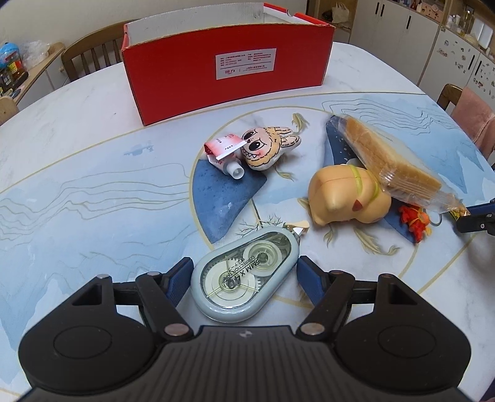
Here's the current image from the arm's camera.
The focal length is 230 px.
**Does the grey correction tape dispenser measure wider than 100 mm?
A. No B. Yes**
A

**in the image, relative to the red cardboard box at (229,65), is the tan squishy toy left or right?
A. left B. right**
B

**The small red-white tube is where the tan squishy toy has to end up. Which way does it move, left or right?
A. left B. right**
A

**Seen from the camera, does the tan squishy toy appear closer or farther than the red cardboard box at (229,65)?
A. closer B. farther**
A

